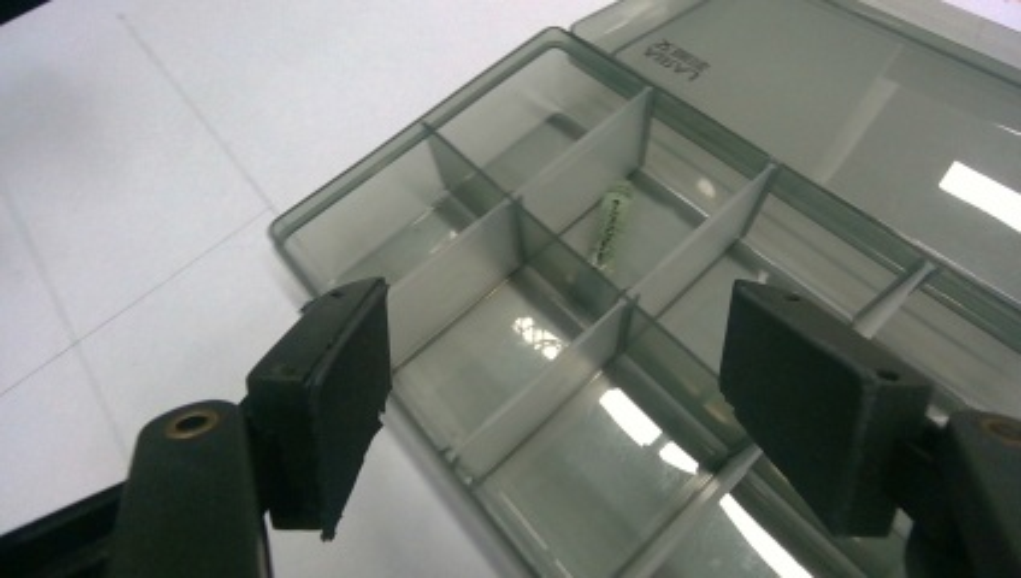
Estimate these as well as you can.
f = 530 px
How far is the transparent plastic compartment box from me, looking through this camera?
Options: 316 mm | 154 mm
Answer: 154 mm
